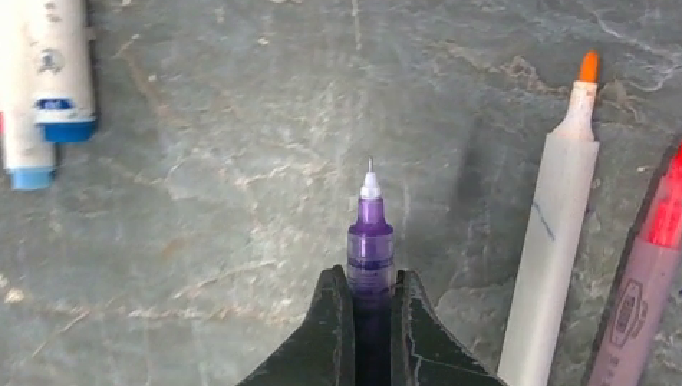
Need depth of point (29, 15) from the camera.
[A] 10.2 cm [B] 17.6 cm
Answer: B
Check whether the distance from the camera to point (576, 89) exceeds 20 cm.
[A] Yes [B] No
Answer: B
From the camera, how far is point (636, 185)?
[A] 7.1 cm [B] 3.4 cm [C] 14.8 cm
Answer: C
